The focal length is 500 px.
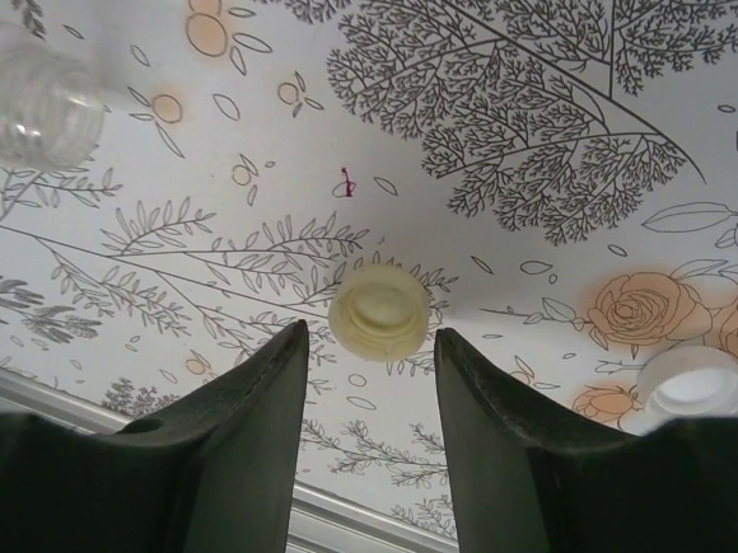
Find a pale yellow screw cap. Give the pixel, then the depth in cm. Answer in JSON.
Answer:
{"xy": [377, 307], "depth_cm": 15.1}

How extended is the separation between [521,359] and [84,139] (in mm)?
140

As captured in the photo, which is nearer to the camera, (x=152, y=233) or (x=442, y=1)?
(x=442, y=1)

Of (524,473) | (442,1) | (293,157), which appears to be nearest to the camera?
(524,473)

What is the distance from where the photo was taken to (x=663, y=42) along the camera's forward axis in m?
0.11

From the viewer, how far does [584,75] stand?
11.6 cm

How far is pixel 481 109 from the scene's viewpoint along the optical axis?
124 millimetres

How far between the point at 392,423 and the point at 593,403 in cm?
7.1

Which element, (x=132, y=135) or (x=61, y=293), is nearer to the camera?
(x=132, y=135)

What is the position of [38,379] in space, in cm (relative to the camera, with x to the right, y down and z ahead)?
(-14.0, 4.4, 21.2)

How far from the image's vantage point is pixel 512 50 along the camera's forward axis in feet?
0.38

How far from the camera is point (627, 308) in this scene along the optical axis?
0.479 ft

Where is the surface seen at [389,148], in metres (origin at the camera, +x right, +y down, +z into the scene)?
(0.006, -0.034, 0.133)

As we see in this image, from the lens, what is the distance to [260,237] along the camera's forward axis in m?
0.15

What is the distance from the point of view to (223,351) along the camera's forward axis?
18.4 centimetres

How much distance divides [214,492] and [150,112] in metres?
0.11

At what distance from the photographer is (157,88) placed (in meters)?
0.14

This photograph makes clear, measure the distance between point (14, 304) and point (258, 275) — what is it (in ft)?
0.34
